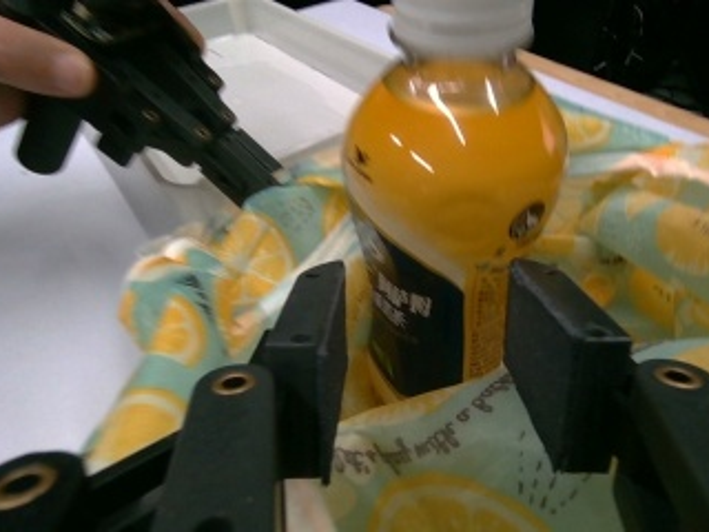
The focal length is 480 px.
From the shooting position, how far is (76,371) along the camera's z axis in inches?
9.38

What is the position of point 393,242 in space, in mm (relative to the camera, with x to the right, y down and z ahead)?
(10, -6, 125)

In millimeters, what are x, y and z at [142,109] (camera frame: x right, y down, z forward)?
(-89, -66, 210)

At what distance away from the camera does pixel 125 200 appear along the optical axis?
336 millimetres

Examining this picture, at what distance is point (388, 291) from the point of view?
14.3 centimetres

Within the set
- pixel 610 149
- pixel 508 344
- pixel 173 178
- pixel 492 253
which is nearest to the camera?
pixel 508 344

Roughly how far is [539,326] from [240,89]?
422 mm

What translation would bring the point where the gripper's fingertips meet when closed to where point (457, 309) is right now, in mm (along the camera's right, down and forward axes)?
(13, 6, 24)

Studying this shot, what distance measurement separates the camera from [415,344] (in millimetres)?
152

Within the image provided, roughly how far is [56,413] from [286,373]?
20.0 cm

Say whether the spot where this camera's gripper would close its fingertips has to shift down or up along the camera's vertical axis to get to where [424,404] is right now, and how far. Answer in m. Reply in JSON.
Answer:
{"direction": "down", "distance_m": 0.030}

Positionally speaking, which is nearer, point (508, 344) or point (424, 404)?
point (508, 344)

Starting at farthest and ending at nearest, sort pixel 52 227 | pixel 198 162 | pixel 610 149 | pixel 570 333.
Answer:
1. pixel 52 227
2. pixel 198 162
3. pixel 610 149
4. pixel 570 333

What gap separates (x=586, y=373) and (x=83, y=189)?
0.366 meters

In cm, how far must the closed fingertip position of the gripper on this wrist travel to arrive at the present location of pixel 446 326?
3.4

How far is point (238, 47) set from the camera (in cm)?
51.5

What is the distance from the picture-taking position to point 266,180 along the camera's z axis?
23.0 centimetres

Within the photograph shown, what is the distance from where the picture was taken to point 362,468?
13.1 cm

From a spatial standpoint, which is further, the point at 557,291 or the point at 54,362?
the point at 54,362

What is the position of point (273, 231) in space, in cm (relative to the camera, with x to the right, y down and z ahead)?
(-3.5, -1.5, 21.4)

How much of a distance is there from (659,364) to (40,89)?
0.740 feet

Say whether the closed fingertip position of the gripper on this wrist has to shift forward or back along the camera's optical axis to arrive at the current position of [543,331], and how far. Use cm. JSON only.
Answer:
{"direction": "back", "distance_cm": 3.2}

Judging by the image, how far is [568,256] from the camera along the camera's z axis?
0.210m

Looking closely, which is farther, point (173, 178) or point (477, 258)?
point (173, 178)

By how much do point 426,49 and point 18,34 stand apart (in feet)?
0.550

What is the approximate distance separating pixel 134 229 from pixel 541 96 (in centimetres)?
27.3

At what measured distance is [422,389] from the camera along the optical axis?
0.164 meters
